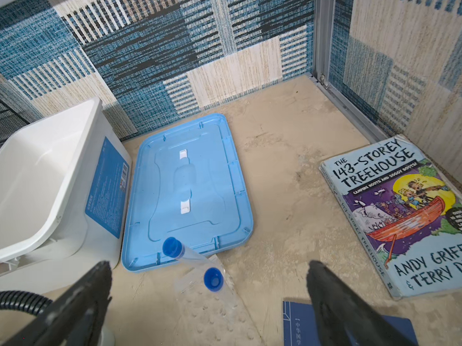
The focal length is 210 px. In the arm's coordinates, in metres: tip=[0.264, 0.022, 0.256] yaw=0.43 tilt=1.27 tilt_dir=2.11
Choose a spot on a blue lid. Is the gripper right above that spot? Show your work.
Blue lid: at (188, 182)
Where the gripper would land: (270, 343)
Error right in the picture ≈ -0.119 m
Error up in the picture ≈ 0.252 m
Picture right, in the arm's axes = (cos(yaw), sin(yaw)) = (cos(0.43), sin(0.43)) = (0.909, 0.417)
Picture up, in the arm's axes = (-sin(yaw), cos(yaw)) = (-0.417, 0.909)
Move = error right × picture right + error up × picture up = -0.119 × (0.909, 0.417) + 0.252 × (-0.417, 0.909) = (-0.213, 0.179) m
Target = tip + move = (0.264, 0.022) + (-0.213, 0.179) = (0.051, 0.201) m
Length of the move = √((-0.213)² + 0.179²) = 0.278 m
Lined up (within 0.02 m)? 0.278 ≥ 0.02, so no
